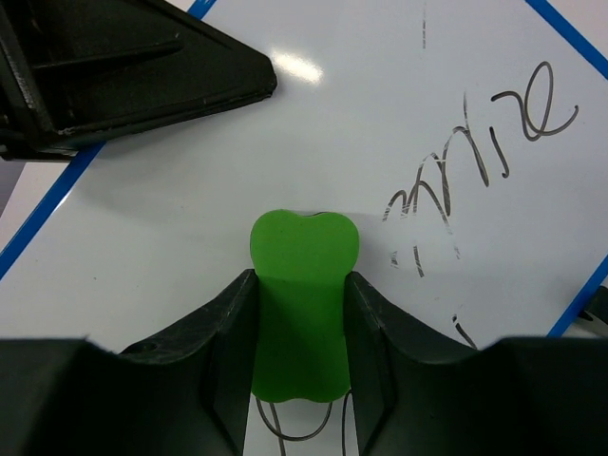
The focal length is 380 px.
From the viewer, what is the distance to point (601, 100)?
16.5 cm

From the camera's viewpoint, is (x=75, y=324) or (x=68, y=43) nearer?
(x=68, y=43)

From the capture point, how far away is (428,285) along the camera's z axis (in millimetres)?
162

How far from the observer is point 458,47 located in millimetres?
156

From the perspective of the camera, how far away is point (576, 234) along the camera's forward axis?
0.17 metres

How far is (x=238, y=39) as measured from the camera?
0.15m

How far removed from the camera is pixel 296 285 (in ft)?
0.45

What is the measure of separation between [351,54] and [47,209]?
13.8cm

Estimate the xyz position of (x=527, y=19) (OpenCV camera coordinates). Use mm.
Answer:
(97, -89, 159)

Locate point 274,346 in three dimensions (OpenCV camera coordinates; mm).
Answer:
(-10, 43, 135)

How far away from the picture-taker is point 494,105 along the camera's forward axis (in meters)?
0.16

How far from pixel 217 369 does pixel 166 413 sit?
0.070ft

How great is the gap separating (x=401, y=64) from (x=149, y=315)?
14.8 centimetres

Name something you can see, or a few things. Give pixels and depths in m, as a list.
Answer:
- green eraser [302,313]: 0.135 m

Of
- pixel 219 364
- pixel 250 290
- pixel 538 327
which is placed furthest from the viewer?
pixel 538 327

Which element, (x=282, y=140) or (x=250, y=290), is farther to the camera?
(x=282, y=140)

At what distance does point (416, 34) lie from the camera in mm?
154

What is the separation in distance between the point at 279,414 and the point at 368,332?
97 millimetres
